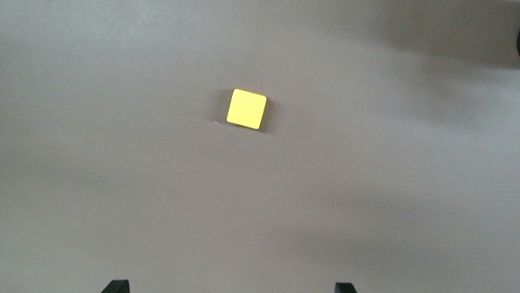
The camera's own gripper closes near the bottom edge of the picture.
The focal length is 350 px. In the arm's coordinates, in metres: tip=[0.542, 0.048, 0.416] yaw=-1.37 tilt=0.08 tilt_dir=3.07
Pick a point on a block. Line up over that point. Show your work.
Block: at (246, 109)
Going straight down, the gripper lands at: (254, 152)
Error right in the picture ≈ -0.012 m
Error up in the picture ≈ 0.073 m
Picture right, in the arm's axes = (cos(yaw), sin(yaw)) = (cos(-1.37), sin(-1.37)) = (0.199, -0.980)
Picture up, in the arm's axes = (-sin(yaw), cos(yaw)) = (0.980, 0.199)
Move = error right × picture right + error up × picture up = -0.012 × (0.199, -0.980) + 0.073 × (0.980, 0.199) = (0.069, 0.026) m
Goal = tip + move = (0.542, 0.048) + (0.069, 0.026) = (0.611, 0.074) m
Distance to move = √(0.069² + 0.026²) = 0.074 m
Already lined up (within 0.02 m)? 0.074 ≥ 0.02, so no
